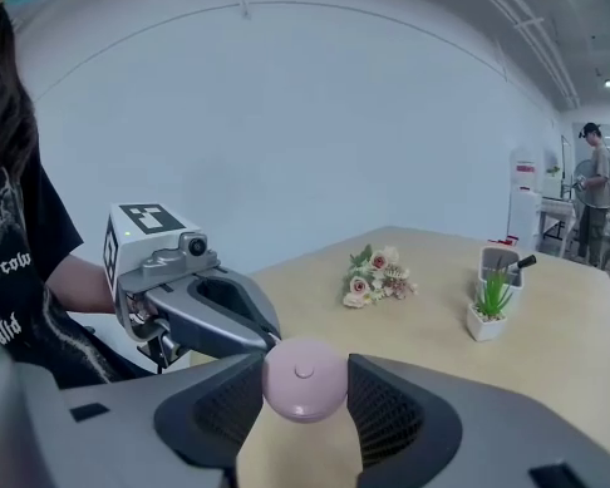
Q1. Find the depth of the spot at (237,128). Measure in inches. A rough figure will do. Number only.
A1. 31

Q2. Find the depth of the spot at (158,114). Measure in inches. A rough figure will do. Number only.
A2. 27

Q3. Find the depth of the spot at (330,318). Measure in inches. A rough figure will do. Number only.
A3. 15

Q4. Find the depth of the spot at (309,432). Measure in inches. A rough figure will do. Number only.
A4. 6

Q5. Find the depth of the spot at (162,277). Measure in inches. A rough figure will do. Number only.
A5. 5

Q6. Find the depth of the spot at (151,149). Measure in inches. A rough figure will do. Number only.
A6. 28

